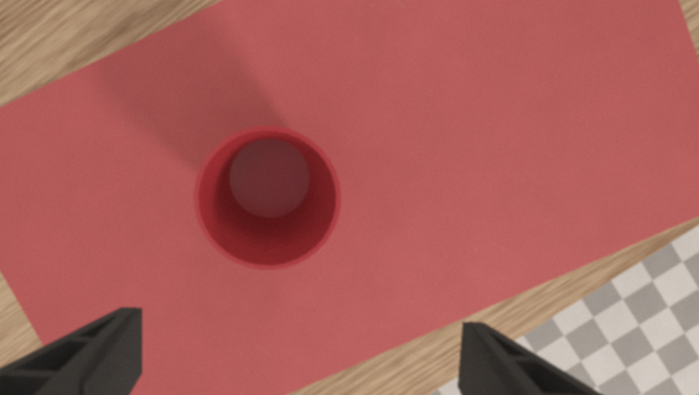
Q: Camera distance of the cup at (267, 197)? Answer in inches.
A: 19 inches
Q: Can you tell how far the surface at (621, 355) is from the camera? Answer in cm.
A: 124 centimeters
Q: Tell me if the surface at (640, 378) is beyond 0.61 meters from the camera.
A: yes
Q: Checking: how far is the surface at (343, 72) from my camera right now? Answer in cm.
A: 48 centimeters
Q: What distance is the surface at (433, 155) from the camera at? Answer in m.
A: 0.50 meters
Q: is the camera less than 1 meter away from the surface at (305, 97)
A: yes
